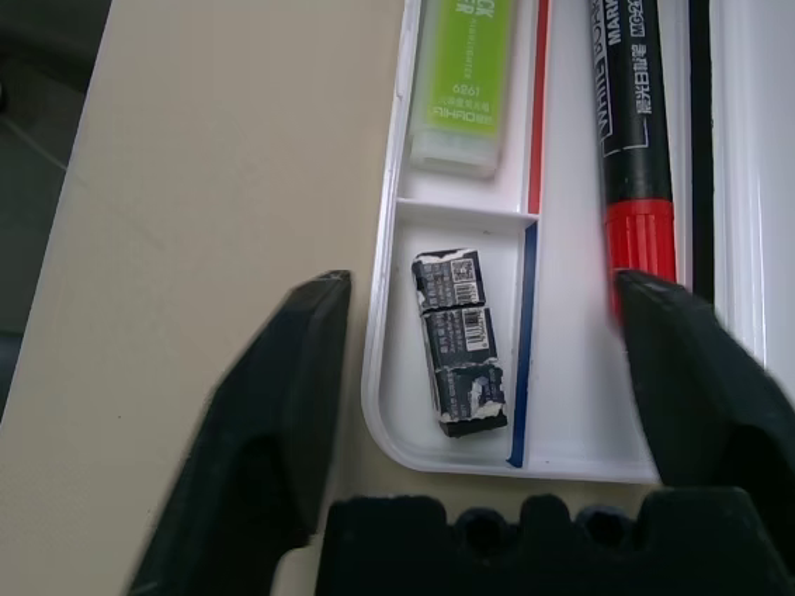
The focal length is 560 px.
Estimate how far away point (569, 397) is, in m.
0.139
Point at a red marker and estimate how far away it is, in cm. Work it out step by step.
Position in the image: (632, 125)
Edges: (596, 104), (663, 98)
Size in the image = sqrt((663 - 596)**2 + (104 - 98)**2) = 67 px
Actual size ~ 1.7 cm
Distance from the camera = focal length * actual size / size in the image = 560 * 1.7 / 67 = 14.2 cm
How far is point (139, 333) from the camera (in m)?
0.130
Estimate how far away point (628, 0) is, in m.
0.152
